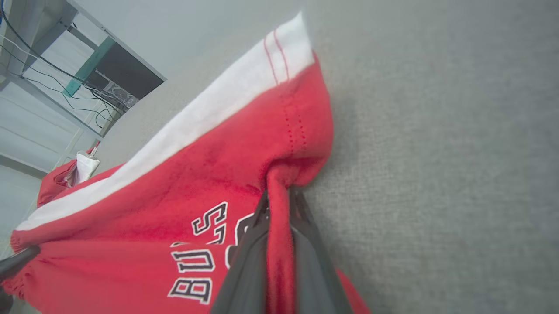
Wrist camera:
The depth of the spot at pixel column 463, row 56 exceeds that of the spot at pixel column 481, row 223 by 27 mm.
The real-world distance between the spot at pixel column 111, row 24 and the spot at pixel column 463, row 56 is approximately 961 mm.
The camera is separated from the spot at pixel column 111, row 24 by 672 mm.
